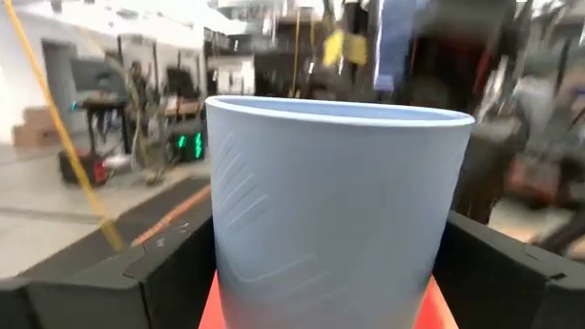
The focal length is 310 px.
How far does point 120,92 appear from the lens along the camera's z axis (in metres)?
3.948

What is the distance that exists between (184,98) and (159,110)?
80.8cm

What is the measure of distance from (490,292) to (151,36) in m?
5.857

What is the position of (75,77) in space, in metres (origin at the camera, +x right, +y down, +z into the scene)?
(-2.557, -1.025, 3.611)

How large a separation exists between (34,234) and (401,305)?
3068mm

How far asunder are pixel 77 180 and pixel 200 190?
4.940ft

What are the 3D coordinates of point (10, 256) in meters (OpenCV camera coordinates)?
(-1.889, 0.615, 2.031)

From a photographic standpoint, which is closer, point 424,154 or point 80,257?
point 424,154

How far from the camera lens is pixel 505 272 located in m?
0.069

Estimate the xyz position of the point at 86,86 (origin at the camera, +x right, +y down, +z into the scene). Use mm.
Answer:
(-2478, -941, 3681)

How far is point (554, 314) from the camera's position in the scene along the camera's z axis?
0.058 m

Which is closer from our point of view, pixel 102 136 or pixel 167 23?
pixel 102 136

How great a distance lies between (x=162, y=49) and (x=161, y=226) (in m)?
3.679

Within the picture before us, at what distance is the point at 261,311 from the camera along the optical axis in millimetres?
78

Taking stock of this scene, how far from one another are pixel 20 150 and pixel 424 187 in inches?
268.88

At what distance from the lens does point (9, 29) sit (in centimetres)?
472.1

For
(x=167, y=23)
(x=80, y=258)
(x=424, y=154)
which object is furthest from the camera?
(x=167, y=23)

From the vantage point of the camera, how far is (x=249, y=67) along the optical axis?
528.6cm

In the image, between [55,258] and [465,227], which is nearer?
[465,227]

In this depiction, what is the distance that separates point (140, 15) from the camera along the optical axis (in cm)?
493.5

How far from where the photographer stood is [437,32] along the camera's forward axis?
0.641 ft

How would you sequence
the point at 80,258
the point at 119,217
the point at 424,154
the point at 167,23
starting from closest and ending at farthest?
the point at 424,154, the point at 80,258, the point at 119,217, the point at 167,23

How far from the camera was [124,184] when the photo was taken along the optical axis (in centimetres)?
356.8
